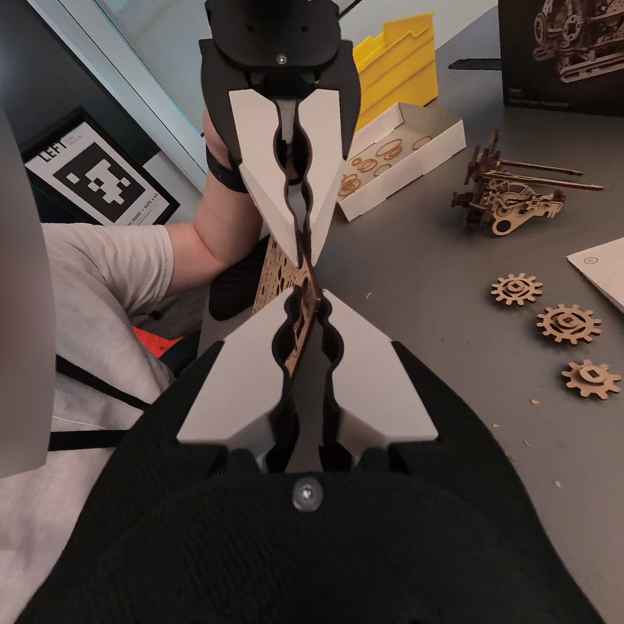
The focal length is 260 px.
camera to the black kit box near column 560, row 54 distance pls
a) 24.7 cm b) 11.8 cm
a) 24.7 cm
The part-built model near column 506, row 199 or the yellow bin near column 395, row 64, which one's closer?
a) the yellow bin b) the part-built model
b) the part-built model
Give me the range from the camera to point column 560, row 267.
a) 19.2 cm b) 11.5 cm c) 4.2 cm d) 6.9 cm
a) 19.2 cm
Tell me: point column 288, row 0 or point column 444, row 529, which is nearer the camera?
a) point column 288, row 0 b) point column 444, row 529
b) point column 444, row 529
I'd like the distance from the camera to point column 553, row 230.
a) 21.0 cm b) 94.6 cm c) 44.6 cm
a) 21.0 cm
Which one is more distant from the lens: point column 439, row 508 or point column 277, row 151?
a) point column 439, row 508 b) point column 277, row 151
b) point column 277, row 151
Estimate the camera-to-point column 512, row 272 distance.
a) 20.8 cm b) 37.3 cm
a) 20.8 cm
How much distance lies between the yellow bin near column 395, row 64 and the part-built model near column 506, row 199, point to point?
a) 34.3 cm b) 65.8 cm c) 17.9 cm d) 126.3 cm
a) 34.3 cm
